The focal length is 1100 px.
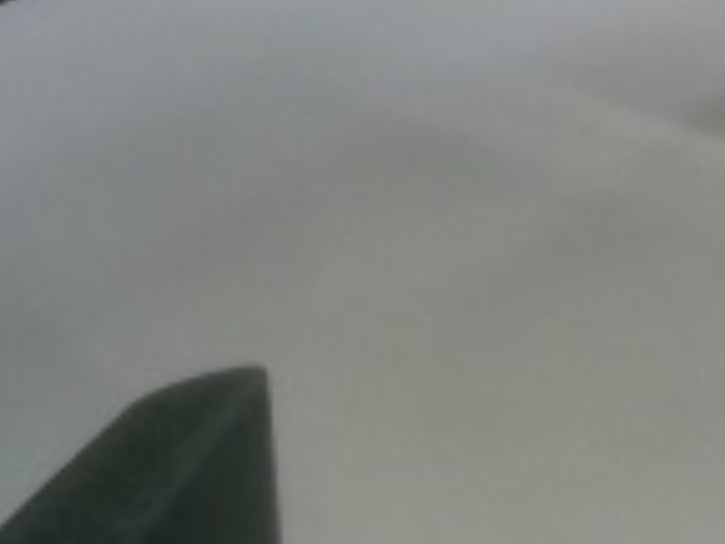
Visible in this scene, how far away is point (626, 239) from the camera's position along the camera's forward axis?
10.35 inches

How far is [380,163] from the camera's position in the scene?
32.7 cm

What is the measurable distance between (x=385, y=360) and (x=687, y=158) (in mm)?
100

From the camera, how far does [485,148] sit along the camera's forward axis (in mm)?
318

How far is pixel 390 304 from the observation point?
0.27 meters

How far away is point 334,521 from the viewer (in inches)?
8.51

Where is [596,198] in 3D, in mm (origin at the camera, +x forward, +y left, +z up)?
(281, -61, 19)

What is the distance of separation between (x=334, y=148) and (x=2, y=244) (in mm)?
102

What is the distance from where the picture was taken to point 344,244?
0.30 metres

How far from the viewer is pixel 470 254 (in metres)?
0.28

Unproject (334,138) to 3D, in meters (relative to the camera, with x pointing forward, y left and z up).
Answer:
(0.348, 0.007, 0.041)

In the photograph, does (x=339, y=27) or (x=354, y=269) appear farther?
(x=339, y=27)

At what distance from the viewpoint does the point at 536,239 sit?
0.27m

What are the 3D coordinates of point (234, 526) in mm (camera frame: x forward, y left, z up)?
(91, 10, -21)

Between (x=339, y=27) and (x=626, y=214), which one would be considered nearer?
(x=626, y=214)

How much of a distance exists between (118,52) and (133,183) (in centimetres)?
11.0

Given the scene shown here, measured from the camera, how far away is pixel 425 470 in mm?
220

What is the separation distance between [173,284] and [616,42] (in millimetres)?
159

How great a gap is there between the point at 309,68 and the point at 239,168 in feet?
0.21
